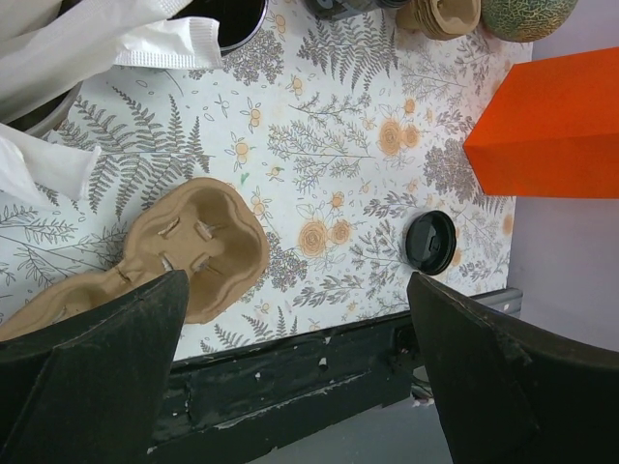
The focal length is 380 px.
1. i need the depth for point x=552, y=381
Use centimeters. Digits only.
6.5
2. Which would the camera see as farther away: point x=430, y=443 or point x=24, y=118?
point x=430, y=443
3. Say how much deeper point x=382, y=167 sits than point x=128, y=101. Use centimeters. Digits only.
18.3
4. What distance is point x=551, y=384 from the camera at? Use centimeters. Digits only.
6.5
